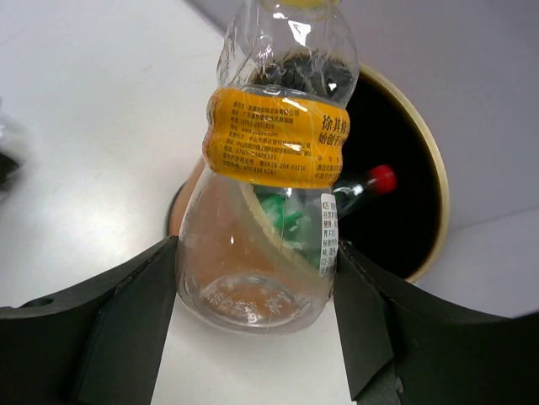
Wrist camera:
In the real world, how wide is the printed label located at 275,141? 3.0cm
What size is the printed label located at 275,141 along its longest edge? 4.9cm
